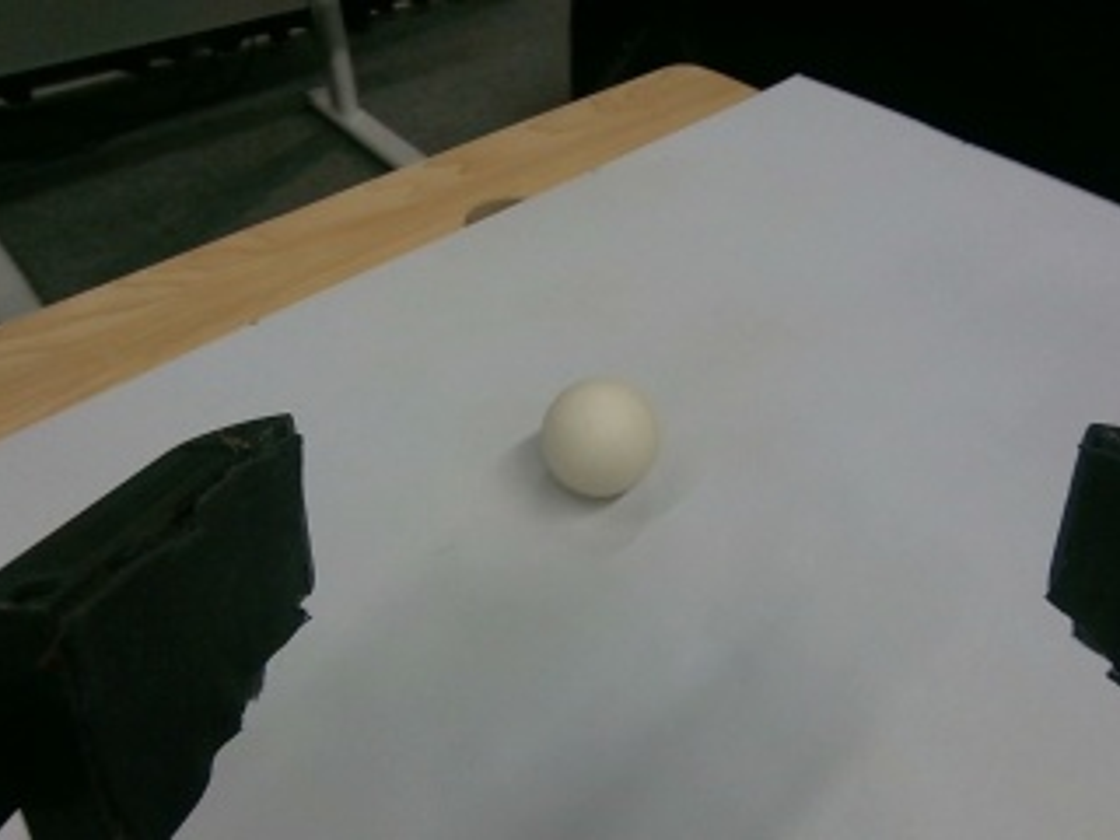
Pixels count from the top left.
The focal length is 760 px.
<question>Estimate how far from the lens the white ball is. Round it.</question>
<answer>24 cm</answer>
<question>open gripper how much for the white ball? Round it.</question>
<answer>4 cm</answer>
